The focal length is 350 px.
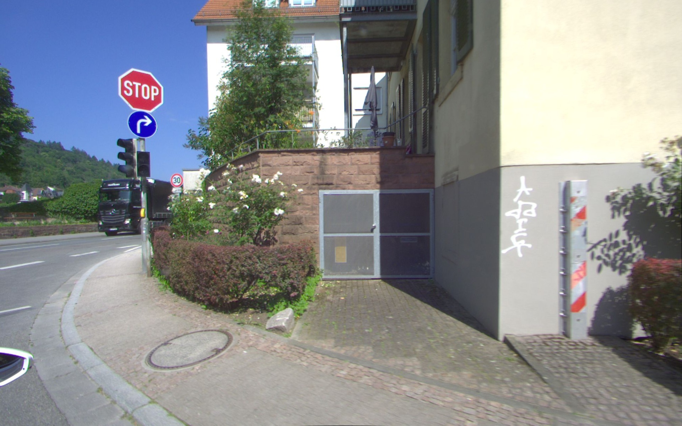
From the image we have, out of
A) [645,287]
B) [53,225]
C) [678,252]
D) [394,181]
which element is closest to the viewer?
[645,287]

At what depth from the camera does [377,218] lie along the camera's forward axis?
21.5ft

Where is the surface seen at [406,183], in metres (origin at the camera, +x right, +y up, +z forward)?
(1.21, 0.65, 6.50)

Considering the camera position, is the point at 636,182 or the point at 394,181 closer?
the point at 636,182

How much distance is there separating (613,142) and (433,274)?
3.65m

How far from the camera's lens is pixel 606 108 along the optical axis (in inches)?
134

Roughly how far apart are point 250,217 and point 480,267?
3245 millimetres

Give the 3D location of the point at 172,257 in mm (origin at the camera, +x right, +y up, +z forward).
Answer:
(-2747, -600, 5682)

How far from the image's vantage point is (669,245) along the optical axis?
3.40 metres

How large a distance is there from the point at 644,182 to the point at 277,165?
5300 millimetres

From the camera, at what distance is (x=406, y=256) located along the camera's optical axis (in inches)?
258

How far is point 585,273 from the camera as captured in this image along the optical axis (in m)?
3.44

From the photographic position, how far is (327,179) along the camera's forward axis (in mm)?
6530

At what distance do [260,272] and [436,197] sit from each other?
364 cm

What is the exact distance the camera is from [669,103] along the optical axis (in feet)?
11.1

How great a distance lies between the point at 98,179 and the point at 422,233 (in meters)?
32.3

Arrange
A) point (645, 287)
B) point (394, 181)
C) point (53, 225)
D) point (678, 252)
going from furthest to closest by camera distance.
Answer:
point (53, 225) > point (394, 181) > point (678, 252) > point (645, 287)

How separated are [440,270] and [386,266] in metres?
0.98

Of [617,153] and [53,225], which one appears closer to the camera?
[617,153]

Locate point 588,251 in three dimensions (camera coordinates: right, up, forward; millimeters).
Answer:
(2365, -290, 3345)

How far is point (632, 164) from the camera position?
3405mm

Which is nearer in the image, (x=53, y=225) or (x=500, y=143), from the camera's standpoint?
(x=500, y=143)

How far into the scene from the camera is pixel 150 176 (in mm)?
7931
